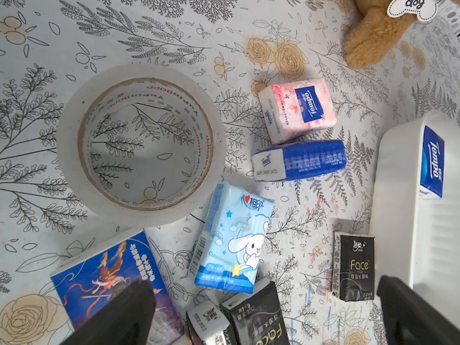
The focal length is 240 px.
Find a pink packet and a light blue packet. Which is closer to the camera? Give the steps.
Pink packet: at (297, 110), depth ≈ 23.8 cm
Light blue packet: at (232, 237), depth ≈ 18.9 cm
Comparison: 18.9 < 23.8
Answer: light blue packet
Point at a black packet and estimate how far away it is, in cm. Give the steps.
Position in the image: (355, 266)
Edges: (332, 266), (374, 266)
Span in pixels = 374 - 332 = 42 px
Physical span ≈ 4.8 cm
Depth = focal length × physical span / span in pixels = 240 × 4.8 / 42 = 27.4 cm
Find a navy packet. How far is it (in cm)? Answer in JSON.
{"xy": [300, 160], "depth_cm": 20.5}
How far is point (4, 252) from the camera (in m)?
0.148
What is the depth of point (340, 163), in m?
0.230
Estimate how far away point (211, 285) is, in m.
0.180
